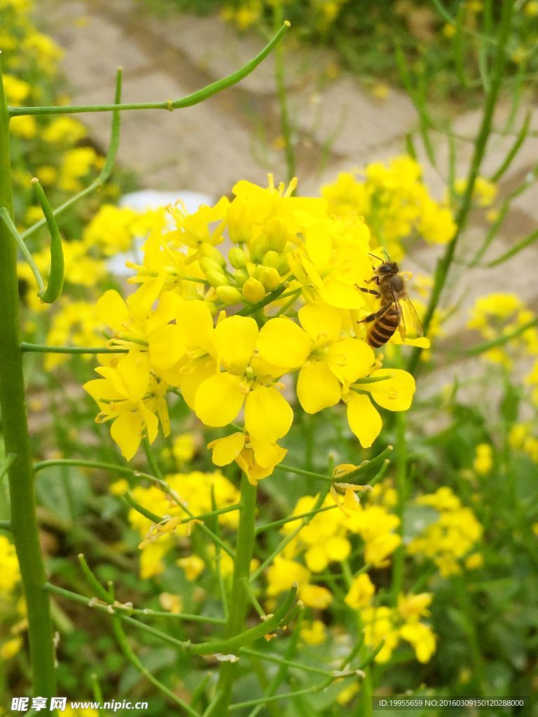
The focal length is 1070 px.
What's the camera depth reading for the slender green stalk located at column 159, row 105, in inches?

6.0 in

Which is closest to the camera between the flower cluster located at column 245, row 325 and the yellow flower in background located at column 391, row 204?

the flower cluster

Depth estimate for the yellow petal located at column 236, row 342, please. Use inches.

5.9 in

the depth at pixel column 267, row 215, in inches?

6.4 in

